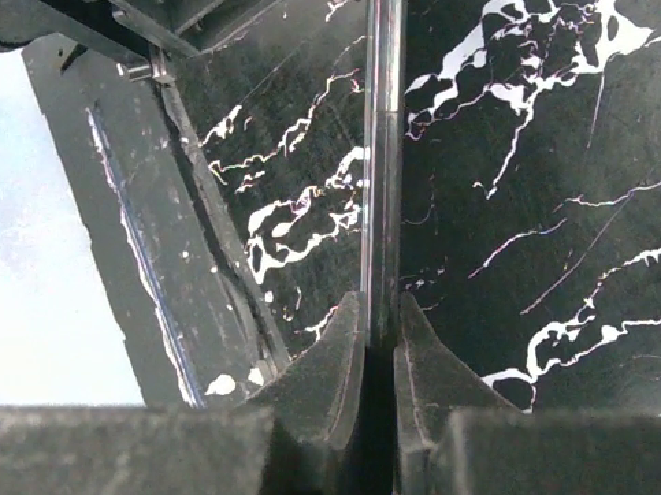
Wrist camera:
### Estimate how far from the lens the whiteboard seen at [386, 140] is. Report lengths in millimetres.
101

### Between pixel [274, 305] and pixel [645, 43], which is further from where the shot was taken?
pixel [274, 305]

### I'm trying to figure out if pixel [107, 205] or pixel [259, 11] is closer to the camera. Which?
pixel [259, 11]

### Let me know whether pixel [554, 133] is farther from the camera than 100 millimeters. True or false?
true

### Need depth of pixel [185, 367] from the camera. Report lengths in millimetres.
421

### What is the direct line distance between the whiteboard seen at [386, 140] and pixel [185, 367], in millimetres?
352

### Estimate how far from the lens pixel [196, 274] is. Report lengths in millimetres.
408

